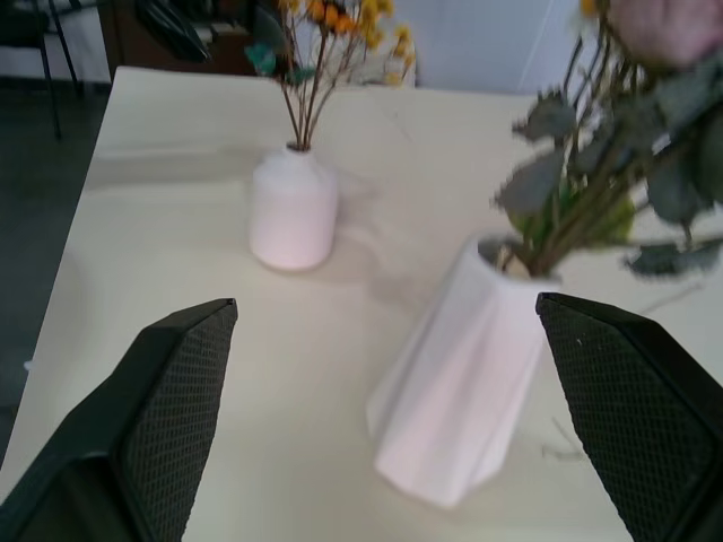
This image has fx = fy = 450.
Of the surface at 146,339 and the tall vase seen at 463,378, which sits deeper in the scene?
=> the tall vase seen at 463,378
Find the distance between the tall vase seen at 463,378 and the surface at 386,446. (in cm)
=> about 6.6 cm
camera to the surface at 620,419 distance pls
(in cm)
=> about 7.3 cm
How much more distant from the viewpoint is the surface at 293,183 than the surface at 661,62? (in cm)
=> about 18.2 cm
How far apart are the surface at 620,419 and the surface at 192,455 in real space, point to point? (in cm)
=> about 7.2 cm
What depth does the camera see the surface at 630,81 at? (in cm)
=> about 13.0 cm
